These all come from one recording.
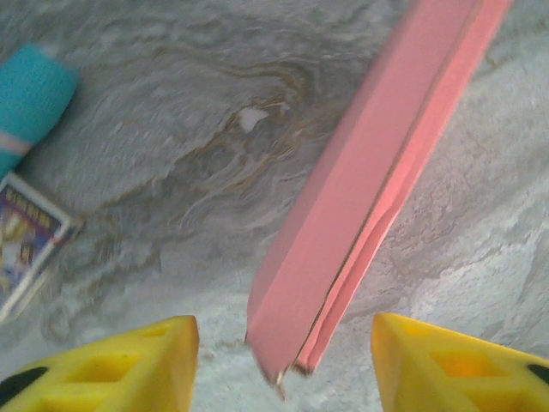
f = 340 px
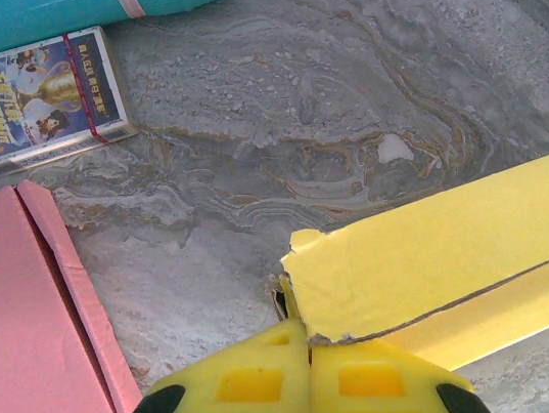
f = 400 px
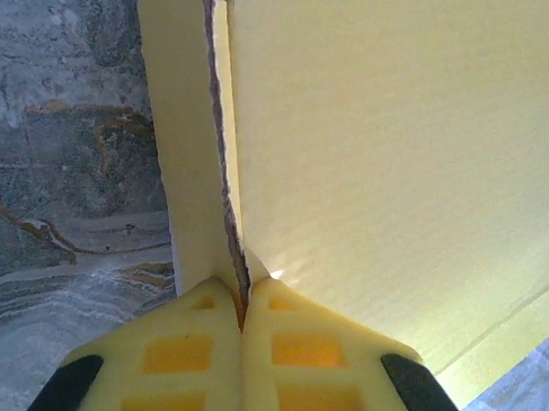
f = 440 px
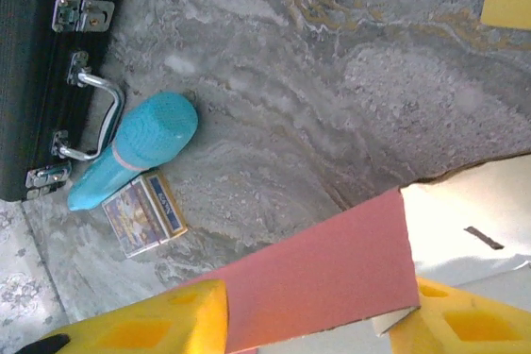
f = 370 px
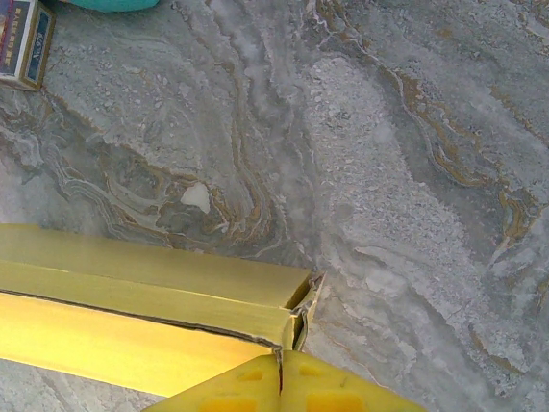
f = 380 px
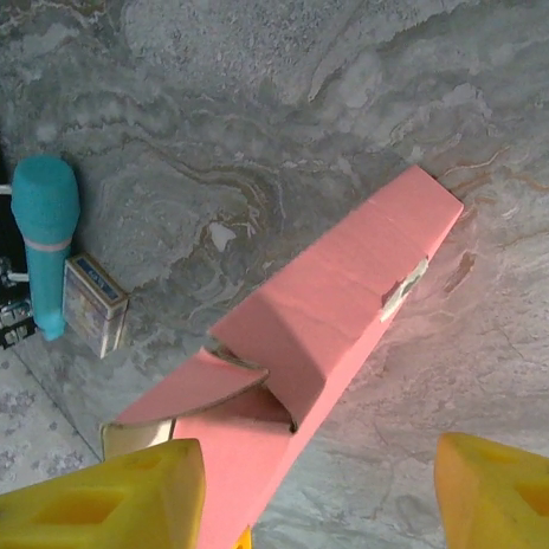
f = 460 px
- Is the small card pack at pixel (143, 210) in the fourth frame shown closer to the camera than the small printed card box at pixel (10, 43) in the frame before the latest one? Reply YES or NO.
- NO
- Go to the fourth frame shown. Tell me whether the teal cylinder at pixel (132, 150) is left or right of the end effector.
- left
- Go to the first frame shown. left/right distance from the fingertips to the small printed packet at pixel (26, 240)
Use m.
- 0.182 m to the left
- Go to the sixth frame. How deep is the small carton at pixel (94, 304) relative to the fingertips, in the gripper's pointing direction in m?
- 0.277 m
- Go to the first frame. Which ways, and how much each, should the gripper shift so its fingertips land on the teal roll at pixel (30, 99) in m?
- 0.172 m to the left, 0.040 m up, 0.164 m forward
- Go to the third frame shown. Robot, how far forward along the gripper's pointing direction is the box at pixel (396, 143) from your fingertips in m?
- 0.027 m
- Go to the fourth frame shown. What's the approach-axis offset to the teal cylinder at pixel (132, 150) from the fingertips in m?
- 0.168 m
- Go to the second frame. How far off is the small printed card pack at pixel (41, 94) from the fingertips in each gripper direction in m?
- 0.141 m to the left, 0.028 m up, 0.141 m forward
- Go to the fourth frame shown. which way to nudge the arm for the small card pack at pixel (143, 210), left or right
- left
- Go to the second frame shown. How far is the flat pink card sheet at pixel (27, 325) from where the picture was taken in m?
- 0.180 m
